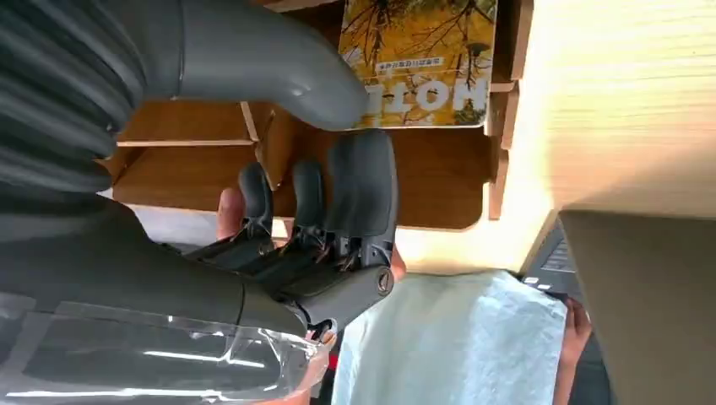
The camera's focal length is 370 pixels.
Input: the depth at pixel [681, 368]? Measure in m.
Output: 0.223 metres
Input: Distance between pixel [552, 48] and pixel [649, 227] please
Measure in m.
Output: 0.227 metres
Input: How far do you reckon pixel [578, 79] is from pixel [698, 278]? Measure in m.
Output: 0.190 metres
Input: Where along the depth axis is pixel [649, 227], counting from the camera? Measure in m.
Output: 0.338 metres
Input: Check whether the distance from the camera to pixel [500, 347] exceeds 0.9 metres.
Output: no
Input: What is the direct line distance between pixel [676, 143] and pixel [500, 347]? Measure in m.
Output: 0.382 metres
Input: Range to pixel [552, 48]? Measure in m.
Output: 0.218 metres
